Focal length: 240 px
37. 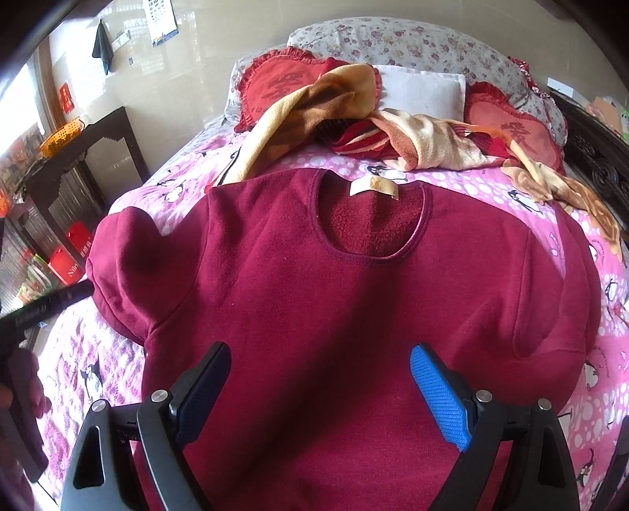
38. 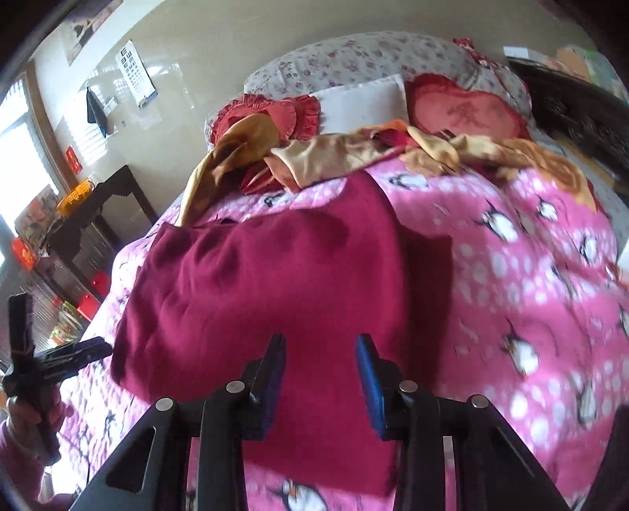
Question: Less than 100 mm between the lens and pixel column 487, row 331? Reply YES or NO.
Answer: NO

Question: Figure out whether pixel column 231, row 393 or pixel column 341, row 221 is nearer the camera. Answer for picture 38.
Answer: Pixel column 231, row 393

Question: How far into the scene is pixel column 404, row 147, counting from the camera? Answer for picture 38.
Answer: 329 mm

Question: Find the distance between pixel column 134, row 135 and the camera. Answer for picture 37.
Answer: 1046 mm

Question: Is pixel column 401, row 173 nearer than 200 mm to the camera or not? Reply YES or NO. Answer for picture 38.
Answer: NO

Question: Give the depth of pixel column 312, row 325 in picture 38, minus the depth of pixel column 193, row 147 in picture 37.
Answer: -401 mm

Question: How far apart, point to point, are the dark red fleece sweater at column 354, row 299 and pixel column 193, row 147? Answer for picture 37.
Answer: 702 mm

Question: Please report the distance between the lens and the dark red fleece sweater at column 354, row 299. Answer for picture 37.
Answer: 163 mm

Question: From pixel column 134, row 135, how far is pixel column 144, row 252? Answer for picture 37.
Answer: 1620 mm

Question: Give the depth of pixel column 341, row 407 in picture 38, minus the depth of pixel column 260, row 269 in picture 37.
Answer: -53 mm

